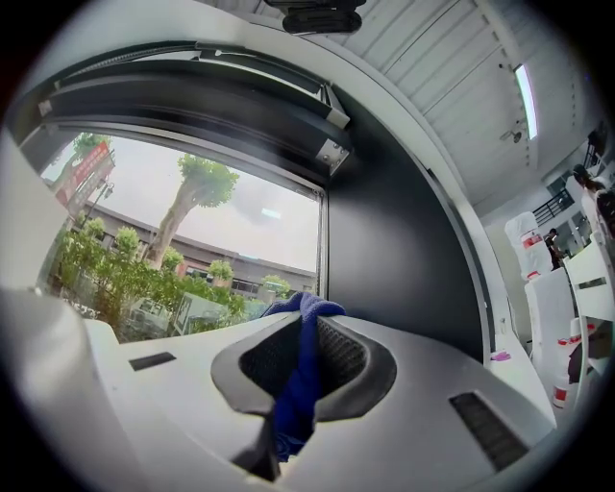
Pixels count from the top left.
Operator: Quick one: depth of the spot at pixel (x=327, y=331)? Answer in a sentence.
Robot: From the lens, the spot at pixel (x=327, y=331) is about 3.5 inches away.
Operator: Quick one: depth of the spot at pixel (x=198, y=249)? Answer in a sentence.
Robot: From the lens, the spot at pixel (x=198, y=249) is about 5.3 inches away.
Operator: Quick one: depth of the spot at pixel (x=203, y=127)? Answer in a sentence.
Robot: From the lens, the spot at pixel (x=203, y=127) is about 6.4 inches away.
